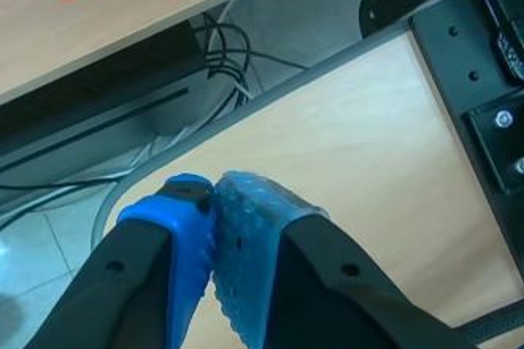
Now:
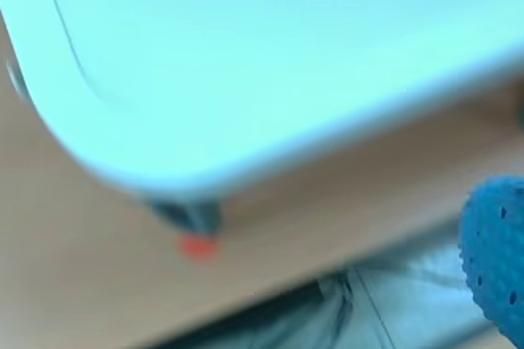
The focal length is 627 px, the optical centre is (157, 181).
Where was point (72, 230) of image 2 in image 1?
out of view
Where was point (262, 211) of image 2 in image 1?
out of view
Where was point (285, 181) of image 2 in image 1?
out of view
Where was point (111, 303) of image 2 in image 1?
out of view
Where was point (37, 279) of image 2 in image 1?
out of view
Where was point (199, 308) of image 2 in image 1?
[68, 49]
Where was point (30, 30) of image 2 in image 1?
out of view
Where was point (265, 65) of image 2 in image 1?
out of view
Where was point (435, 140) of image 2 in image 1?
out of view
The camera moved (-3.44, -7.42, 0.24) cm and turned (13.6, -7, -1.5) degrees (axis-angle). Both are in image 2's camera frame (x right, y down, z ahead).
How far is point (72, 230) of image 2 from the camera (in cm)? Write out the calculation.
In image 1: out of view, so can't triangulate
Depth ~ 45.3 cm
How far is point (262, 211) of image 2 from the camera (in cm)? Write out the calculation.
In image 1: out of view, so can't triangulate
Depth ~ 43.2 cm
